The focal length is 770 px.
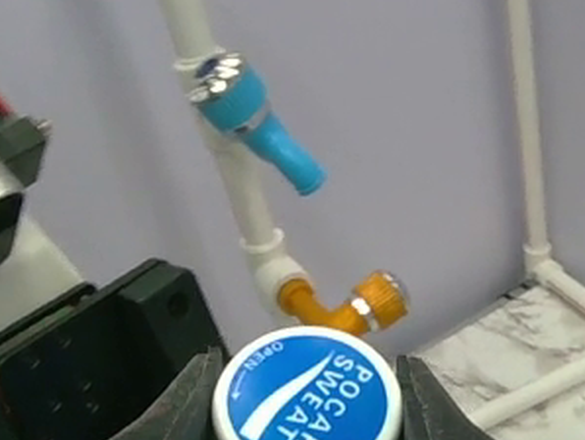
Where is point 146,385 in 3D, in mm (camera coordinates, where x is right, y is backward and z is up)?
(-44, -233, -50)

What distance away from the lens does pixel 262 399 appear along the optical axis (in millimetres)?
121

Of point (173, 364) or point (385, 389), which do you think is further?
point (173, 364)

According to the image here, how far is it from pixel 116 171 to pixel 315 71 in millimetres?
212

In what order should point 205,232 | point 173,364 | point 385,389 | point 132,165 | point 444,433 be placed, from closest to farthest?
1. point 444,433
2. point 385,389
3. point 173,364
4. point 132,165
5. point 205,232

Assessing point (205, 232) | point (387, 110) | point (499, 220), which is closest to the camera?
point (205, 232)

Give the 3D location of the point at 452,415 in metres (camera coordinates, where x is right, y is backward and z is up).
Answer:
(0.023, -0.106, -0.028)

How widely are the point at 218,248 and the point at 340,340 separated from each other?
659 millimetres

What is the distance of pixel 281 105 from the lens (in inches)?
29.71

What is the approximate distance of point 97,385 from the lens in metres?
0.221

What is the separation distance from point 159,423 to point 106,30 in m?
0.592

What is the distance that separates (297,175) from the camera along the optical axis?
434 millimetres

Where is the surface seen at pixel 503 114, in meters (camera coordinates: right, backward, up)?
(0.247, -0.896, 0.123)

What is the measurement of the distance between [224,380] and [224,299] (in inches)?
26.95

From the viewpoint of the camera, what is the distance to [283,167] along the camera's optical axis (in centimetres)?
43.6

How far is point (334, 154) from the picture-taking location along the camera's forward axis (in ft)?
2.636

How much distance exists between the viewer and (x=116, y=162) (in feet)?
2.290

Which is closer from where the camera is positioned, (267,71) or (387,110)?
(267,71)

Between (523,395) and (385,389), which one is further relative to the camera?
(523,395)

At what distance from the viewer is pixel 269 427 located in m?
0.117

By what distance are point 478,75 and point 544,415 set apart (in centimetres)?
37.9

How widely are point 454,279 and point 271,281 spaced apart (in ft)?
1.428

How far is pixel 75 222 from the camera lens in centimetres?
70.1
